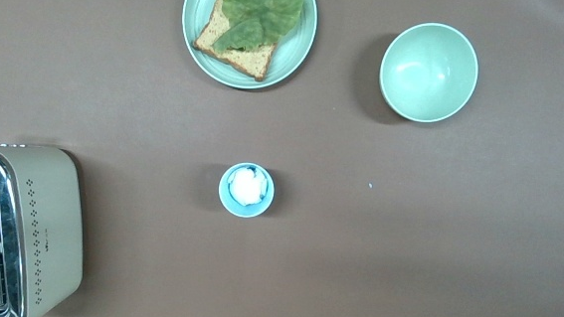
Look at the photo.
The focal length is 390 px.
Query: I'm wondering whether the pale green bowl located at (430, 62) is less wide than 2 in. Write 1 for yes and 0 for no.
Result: 0
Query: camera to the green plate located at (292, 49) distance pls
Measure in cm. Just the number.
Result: 58.4
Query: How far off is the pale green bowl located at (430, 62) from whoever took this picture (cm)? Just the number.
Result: 57.0
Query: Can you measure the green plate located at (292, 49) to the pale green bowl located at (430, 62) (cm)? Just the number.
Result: 20.5
